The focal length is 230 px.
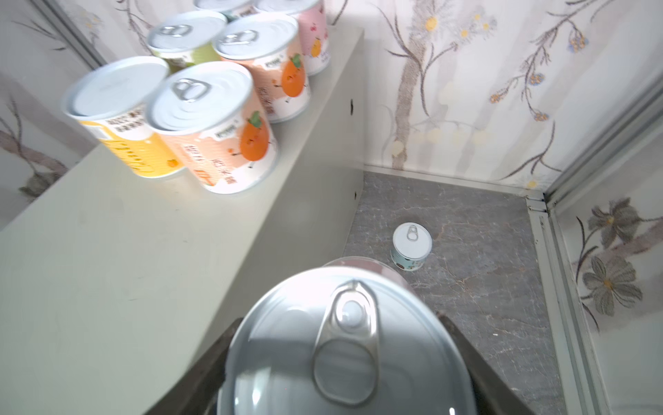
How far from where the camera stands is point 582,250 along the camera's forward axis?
19.62 inches

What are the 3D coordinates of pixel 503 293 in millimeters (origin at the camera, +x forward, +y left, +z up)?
(459, -319, -172)

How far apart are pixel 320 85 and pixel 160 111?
0.157m

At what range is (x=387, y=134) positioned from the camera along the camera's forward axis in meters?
0.593

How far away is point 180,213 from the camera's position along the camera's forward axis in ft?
0.613

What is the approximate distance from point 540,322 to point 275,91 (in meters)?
0.566

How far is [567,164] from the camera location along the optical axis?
53.4 centimetres

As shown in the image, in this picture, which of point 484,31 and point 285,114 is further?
point 484,31

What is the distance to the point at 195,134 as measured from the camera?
0.144m

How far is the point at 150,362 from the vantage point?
13.2 cm

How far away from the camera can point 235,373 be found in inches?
2.89

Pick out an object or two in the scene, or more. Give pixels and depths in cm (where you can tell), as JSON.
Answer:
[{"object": "pink-labelled can", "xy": [344, 341]}, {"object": "pale blue can", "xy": [412, 246], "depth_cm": 46.2}]

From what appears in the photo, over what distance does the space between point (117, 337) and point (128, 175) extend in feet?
0.446

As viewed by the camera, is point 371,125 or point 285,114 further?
point 371,125

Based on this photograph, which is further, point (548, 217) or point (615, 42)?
point (548, 217)

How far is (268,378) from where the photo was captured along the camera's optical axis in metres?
0.073

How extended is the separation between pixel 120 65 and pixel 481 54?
50.7 cm

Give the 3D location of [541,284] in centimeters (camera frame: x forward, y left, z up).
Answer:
(46.3, -39.8, -15.8)
